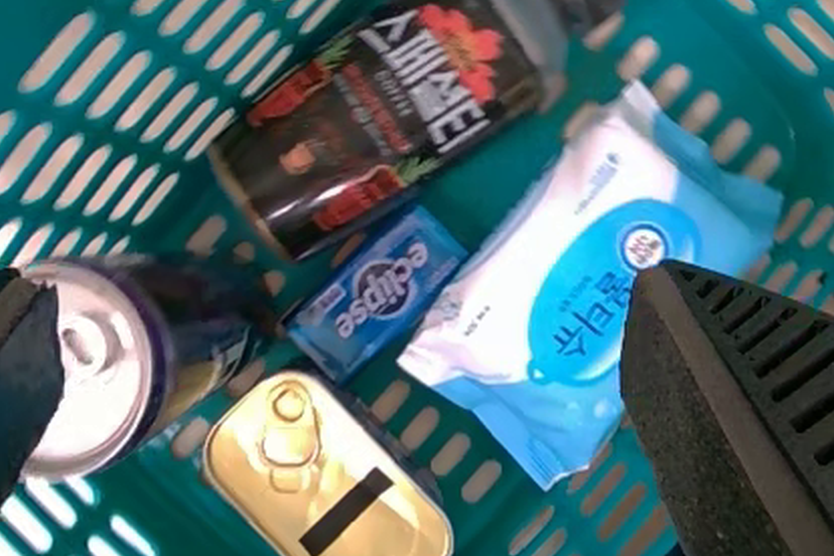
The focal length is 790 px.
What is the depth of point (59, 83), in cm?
21.5
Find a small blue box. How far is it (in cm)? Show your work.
Position in the image: (387, 283)
Edge pixels: (313, 359), (444, 228)
Size in pixels = sqrt((444 - 313)^2 + (359 - 228)^2) = 185 px
Actual size ≈ 7.5 cm
Depth = focal length * actual size / size in pixels = 790 * 7.5 / 185 = 32.0 cm
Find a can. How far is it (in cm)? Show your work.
Position in the image: (335, 502)
Edge pixels: (277, 549), (383, 445)
Size in pixels = sqrt((383 - 277)^2 + (549 - 445)^2) = 148 px
Actual size ≈ 5.7 cm
Depth = focal length * actual size / size in pixels = 790 * 5.7 / 148 = 30.4 cm
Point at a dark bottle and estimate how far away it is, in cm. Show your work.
Position in the image: (424, 79)
Edge pixels: (376, 11), (468, 150)
Size in pixels = sqrt((468 - 376)^2 + (150 - 11)^2) = 167 px
Actual size ≈ 6.0 cm
Depth = focal length * actual size / size in pixels = 790 * 6.0 / 167 = 28.4 cm
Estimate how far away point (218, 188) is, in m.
0.344
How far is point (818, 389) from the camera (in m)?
0.085
